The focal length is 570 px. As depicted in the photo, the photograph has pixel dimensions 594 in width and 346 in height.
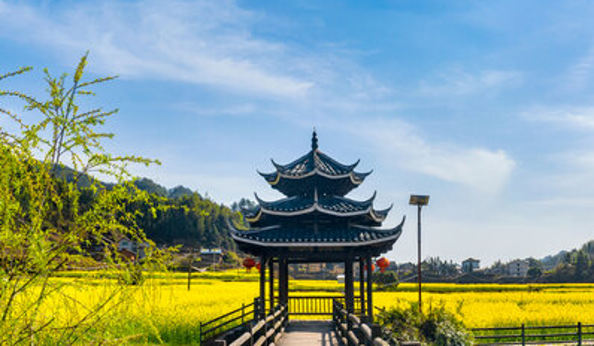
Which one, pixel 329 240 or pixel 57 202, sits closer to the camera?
pixel 57 202

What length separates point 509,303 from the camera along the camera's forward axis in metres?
28.3

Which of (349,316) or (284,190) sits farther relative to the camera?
(284,190)

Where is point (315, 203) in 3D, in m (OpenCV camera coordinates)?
(0.58, 0.95, 17.38)

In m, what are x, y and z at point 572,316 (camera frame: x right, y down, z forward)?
(11.12, 5.82, 22.57)

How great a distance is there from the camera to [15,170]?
3928 mm

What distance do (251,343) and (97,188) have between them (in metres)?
6.79

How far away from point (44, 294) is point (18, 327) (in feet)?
1.25

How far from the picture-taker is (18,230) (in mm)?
4030

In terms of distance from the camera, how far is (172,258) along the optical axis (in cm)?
454

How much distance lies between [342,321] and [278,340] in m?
2.16

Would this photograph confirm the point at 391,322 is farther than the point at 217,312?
No

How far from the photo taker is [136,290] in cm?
418

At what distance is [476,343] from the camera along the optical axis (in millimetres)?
18899

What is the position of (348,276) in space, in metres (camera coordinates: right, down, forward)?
(1.61, 3.24, 17.54)

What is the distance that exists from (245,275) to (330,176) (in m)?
39.7

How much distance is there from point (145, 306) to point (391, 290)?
40025 mm

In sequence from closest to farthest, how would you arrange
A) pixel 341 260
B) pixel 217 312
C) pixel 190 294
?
pixel 341 260 < pixel 217 312 < pixel 190 294

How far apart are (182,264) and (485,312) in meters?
47.1

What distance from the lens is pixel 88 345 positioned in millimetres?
3848

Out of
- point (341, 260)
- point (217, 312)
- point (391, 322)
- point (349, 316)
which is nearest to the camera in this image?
point (349, 316)

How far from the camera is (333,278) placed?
7083 cm

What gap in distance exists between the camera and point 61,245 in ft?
12.8
